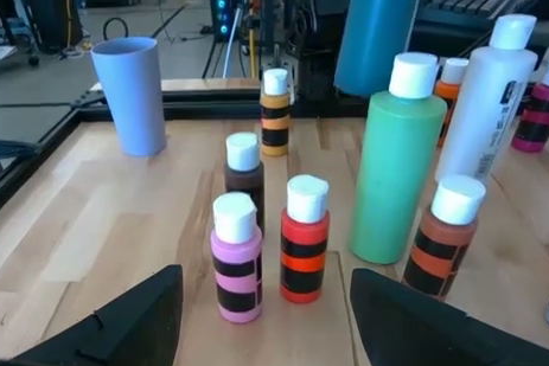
Query: Which way in the image should the dark bottle near (244, 166) be dragged so it ends up nearer the green paint bottle near (408, 111), right or left?
Result: Right
Query: In which direction, rightward or leftward from the camera, would a sideways sweep of the white cap near (415, 64) bring it into contact with the dark bottle near (244, 166)?
Result: Leftward
Query: In a selfie-style mirrored version of this photo, is the green paint bottle near (408, 111) on the right side?
Result: No
Query: If you moved each item into the custom-cut foam slot meant for the other, which would drop in easily, the green paint bottle near (408, 111) or the white cap near (415, 64)?
Result: The white cap
